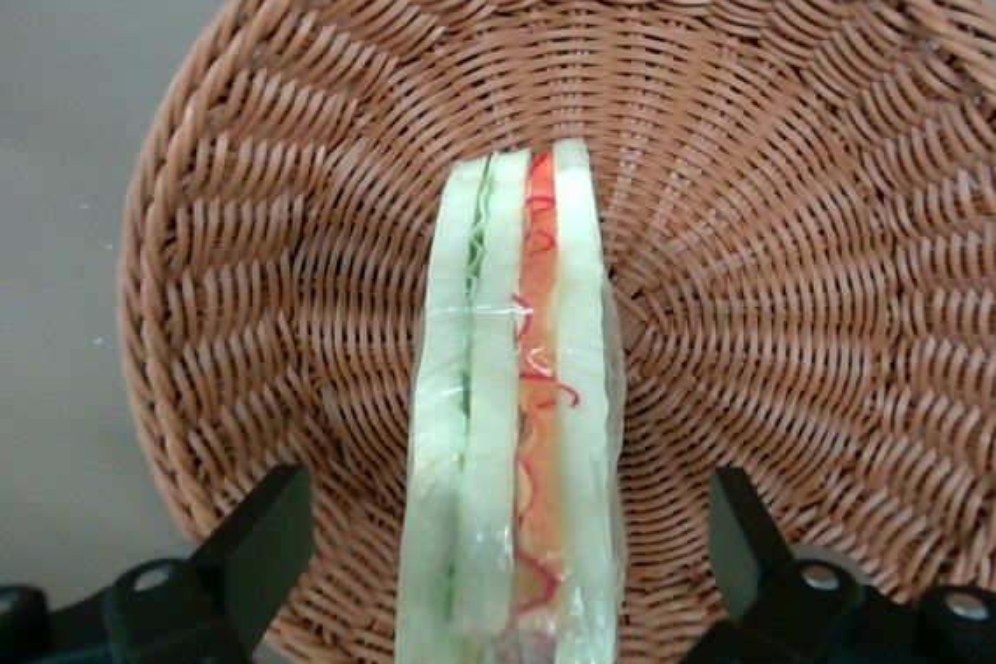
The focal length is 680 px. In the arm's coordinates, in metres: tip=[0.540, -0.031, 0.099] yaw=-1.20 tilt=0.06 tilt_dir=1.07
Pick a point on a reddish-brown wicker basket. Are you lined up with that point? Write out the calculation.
Reddish-brown wicker basket: at (847, 225)
Going straight down, the gripper lands at: (515, 477)
Error right in the picture ≈ 0.108 m
Error up in the picture ≈ 0.054 m
Picture right, in the arm's axes = (cos(yaw), sin(yaw)) = (cos(-1.20), sin(-1.20)) = (0.362, -0.932)
Picture up, in the arm's axes = (-sin(yaw), cos(yaw)) = (0.932, 0.362)
Move = error right * picture right + error up * picture up = 0.108 * (0.362, -0.932) + 0.054 * (0.932, 0.362) = (0.089, -0.081) m
New position = tip + move = (0.540, -0.031) + (0.089, -0.081) = (0.629, -0.112) m
Distance to move = sqrt(0.089^2 + (-0.081)^2) = 0.120 m
Lined up (within 0.02 m)? 0.120 >= 0.02, so no
